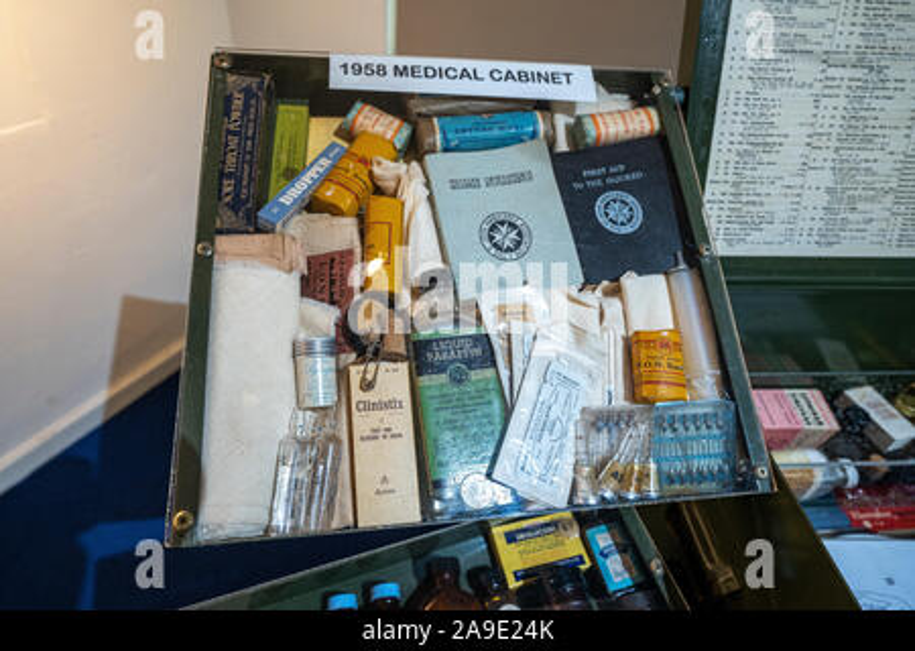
the blue book at (503, 218) grasp width (cm) = 10.3
the white tube at (696, 334) length estimate (cm) = 10.5
the white tube at (696, 334) width across (cm) = 2.7
estimated depth of the blue book at (503, 218) (cm) = 54.5
